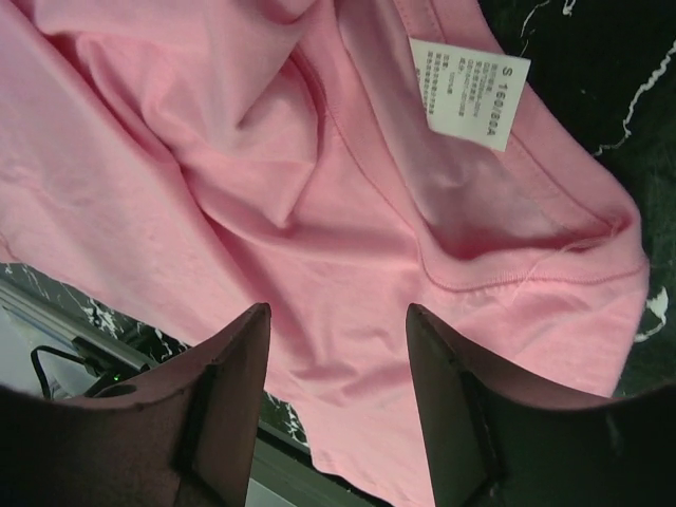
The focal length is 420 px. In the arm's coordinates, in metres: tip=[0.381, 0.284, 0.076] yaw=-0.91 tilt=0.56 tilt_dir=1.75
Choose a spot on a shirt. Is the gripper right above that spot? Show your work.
Shirt: at (349, 264)
Spot straight below the gripper: (404, 229)
Gap right in the picture ≈ -0.029 m
Gap up in the picture ≈ -0.029 m
Picture right, in the arm's axes = (cos(yaw), sin(yaw)) = (cos(-0.91), sin(-0.91)) = (0.614, -0.790)
Picture up, in the arm's axes = (-sin(yaw), cos(yaw)) = (0.790, 0.614)
Move = gap right × picture right + gap up × picture up = -0.029 × (0.614, -0.790) + (-0.029) × (0.790, 0.614) = (-0.041, 0.005) m
Goal = tip + move = (0.381, 0.284) + (-0.041, 0.005) = (0.340, 0.289) m
Length of the move = √((-0.041)² + 0.005²) = 0.041 m
Lined up (within 0.02 m)? 0.041 ≥ 0.02, so no
